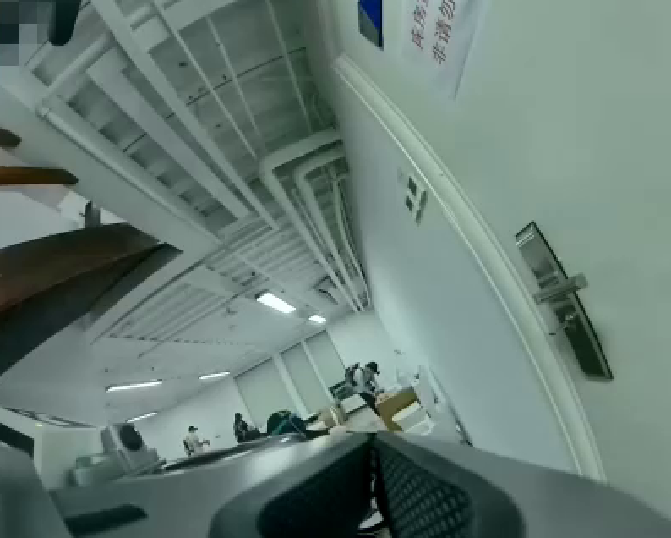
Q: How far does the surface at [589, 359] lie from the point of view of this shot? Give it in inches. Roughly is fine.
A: 13 inches
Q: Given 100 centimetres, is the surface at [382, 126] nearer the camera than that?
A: yes
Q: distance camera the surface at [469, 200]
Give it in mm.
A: 578 millimetres
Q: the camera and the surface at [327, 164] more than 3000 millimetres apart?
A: no
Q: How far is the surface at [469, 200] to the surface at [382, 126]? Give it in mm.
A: 416 millimetres
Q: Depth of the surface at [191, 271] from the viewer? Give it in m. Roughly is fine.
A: 2.17 metres
